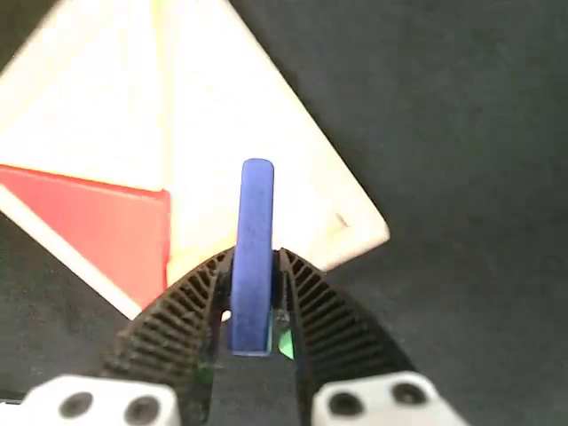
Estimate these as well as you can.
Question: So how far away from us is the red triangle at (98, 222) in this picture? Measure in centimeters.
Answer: It's roughly 15.7 centimeters from the lens.

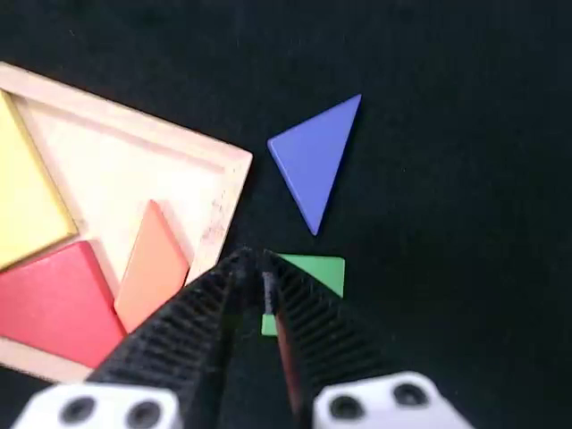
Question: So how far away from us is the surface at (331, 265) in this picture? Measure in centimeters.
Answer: It's roughly 18.0 centimeters from the lens.

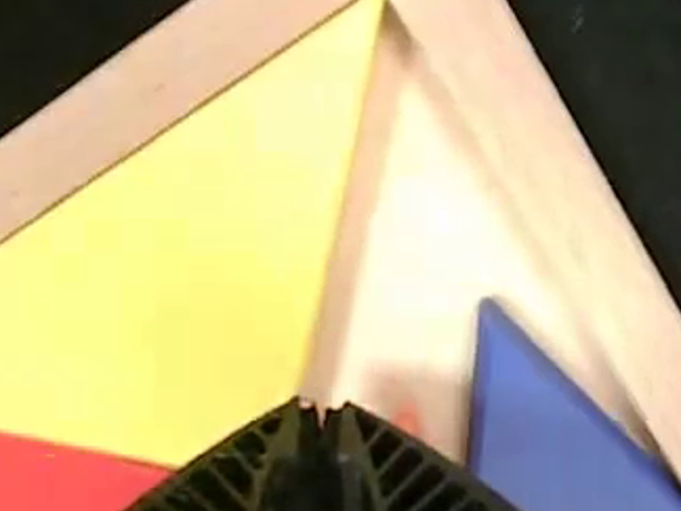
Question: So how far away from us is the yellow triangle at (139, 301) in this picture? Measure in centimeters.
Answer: It's roughly 12.8 centimeters from the lens.

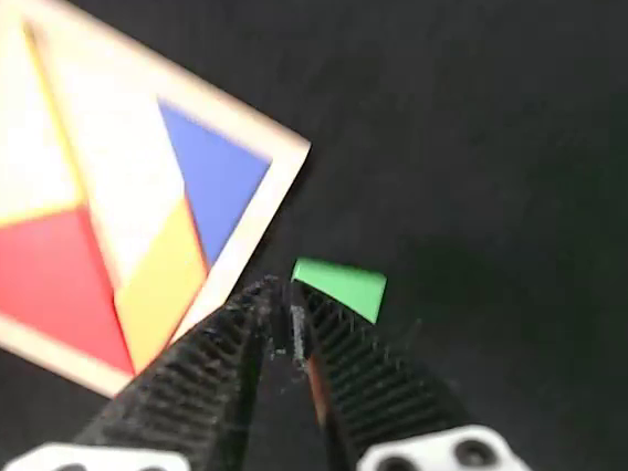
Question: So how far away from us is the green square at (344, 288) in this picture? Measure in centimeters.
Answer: It's roughly 19.6 centimeters from the lens.

